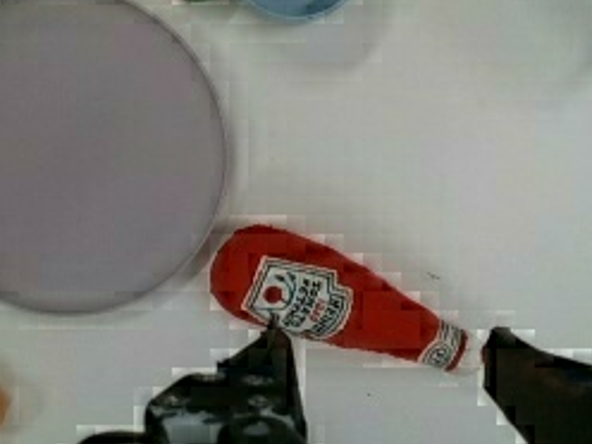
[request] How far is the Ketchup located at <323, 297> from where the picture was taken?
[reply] Around 53.3 centimeters
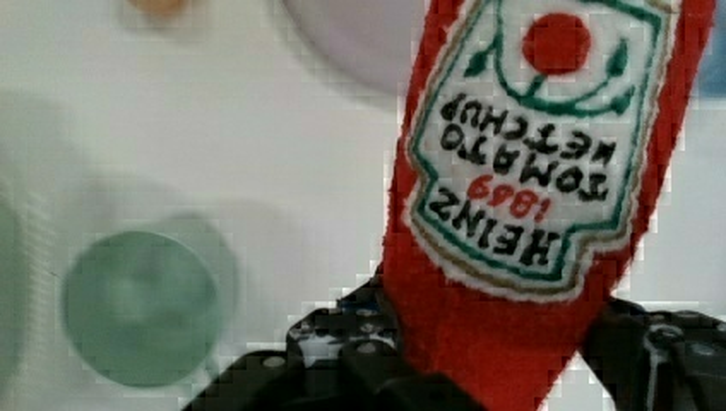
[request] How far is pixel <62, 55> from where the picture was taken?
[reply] Around 45.4 centimeters
